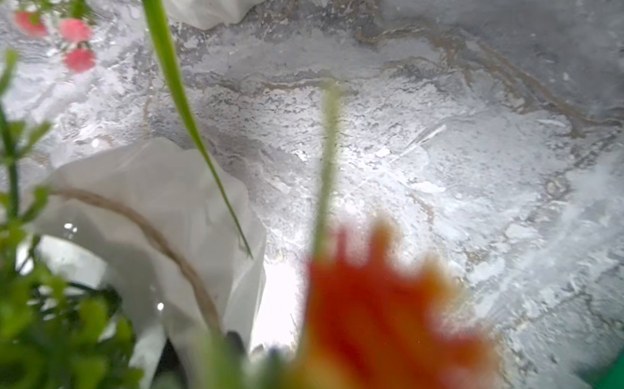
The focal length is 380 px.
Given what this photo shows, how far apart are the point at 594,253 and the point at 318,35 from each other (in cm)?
15.8

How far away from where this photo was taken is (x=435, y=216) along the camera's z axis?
8.61 inches

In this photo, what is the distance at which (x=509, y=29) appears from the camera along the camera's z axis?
204mm

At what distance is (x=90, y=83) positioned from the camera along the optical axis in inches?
8.04

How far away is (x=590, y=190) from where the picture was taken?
21.7 centimetres

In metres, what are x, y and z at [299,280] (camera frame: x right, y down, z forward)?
(-0.010, 0.044, 0.224)

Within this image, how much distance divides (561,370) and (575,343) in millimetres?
14

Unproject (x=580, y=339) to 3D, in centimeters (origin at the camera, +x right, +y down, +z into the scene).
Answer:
(11.7, 6.0, 22.8)

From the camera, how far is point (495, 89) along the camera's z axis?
20.9 cm

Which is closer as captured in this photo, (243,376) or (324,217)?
(243,376)

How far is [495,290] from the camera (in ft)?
0.74

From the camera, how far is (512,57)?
0.21 metres

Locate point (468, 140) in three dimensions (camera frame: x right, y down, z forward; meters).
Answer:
(0.072, -0.027, 0.213)

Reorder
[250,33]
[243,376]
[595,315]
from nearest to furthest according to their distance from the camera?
[243,376] → [250,33] → [595,315]

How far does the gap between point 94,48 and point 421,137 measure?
0.19 meters

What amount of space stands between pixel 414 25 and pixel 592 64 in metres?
0.08

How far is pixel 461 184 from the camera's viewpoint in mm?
216

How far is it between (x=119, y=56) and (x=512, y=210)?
22.2 centimetres

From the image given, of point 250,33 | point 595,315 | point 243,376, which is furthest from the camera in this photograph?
point 595,315

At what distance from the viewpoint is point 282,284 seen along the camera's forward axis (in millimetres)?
224

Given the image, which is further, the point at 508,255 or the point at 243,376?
the point at 508,255

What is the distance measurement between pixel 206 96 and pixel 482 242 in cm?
15.7

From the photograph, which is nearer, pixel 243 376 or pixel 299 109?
pixel 243 376
